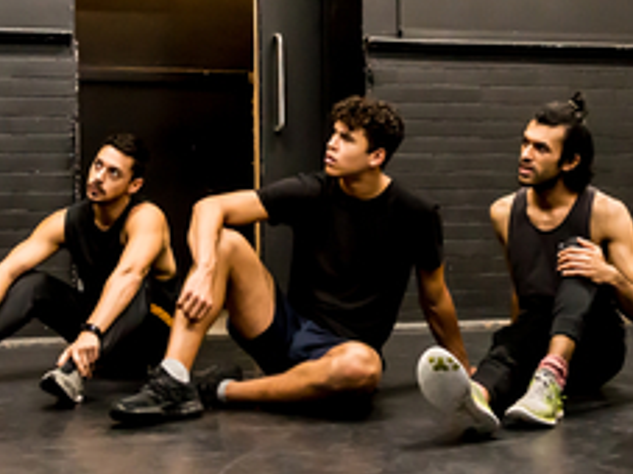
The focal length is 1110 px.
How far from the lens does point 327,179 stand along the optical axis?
3.24m

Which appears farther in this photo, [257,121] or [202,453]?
[257,121]

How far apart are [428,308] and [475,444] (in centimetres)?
62

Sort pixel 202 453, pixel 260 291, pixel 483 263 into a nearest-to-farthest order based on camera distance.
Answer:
1. pixel 202 453
2. pixel 260 291
3. pixel 483 263

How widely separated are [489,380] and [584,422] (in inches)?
11.5

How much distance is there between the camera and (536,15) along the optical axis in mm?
5483

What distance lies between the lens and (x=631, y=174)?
222 inches

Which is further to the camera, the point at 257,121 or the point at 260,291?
the point at 257,121

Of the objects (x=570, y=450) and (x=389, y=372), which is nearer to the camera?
(x=570, y=450)

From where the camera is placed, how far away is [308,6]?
557 cm

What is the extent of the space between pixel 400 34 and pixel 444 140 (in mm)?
549

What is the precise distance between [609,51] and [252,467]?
3.78m

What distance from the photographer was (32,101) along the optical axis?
188 inches

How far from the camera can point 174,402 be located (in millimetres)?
2968

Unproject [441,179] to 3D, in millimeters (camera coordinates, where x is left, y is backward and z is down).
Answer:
(-599, -5343, -276)

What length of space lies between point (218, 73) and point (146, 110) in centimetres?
43

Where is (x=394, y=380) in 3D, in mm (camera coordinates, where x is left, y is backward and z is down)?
(-265, -3840, 490)

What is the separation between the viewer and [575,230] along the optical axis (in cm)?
326

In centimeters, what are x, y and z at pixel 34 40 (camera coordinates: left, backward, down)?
(123, -478, -86)

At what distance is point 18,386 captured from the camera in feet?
12.0

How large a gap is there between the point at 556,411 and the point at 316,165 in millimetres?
2789

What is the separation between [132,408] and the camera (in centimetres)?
289

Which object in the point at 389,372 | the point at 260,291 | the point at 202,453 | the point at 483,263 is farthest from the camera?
the point at 483,263
